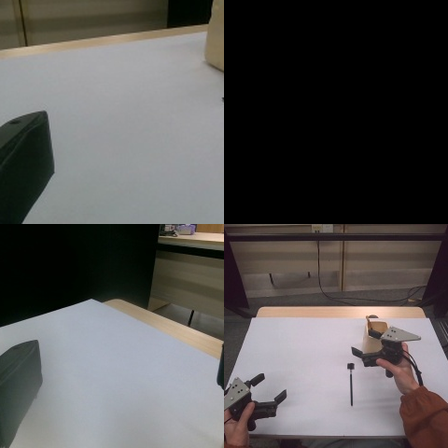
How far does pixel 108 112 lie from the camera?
325 mm

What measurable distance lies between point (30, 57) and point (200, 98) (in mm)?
272

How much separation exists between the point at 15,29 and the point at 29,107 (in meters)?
1.31

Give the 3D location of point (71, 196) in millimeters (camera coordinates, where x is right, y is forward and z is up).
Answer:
(-30, 224, -66)

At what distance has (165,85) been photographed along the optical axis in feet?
1.26

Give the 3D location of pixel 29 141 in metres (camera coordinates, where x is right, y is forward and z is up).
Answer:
(-0.022, 0.081, -0.008)

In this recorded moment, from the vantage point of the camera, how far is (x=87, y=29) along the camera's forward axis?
5.556 feet

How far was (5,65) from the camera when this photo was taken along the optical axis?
0.43m

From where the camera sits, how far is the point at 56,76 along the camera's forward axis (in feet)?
1.31

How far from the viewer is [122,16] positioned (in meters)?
1.75

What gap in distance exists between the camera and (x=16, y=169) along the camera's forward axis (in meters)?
0.07

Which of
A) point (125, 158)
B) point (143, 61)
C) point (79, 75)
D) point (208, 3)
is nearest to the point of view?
point (125, 158)

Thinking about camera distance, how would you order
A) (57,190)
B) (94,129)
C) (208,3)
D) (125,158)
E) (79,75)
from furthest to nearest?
(208,3) > (79,75) > (94,129) > (125,158) > (57,190)

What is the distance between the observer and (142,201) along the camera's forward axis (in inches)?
8.56

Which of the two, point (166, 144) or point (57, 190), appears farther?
point (166, 144)

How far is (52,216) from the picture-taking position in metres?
0.21

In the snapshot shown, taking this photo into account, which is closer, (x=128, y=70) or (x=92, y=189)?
(x=92, y=189)

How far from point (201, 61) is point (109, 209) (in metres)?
0.34

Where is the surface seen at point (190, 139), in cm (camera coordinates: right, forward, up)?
(8.3, 28.0, -2.9)

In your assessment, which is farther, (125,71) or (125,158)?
(125,71)

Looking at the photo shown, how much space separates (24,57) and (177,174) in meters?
0.32

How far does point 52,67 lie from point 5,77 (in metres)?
0.07

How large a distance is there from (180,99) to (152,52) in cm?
16.7
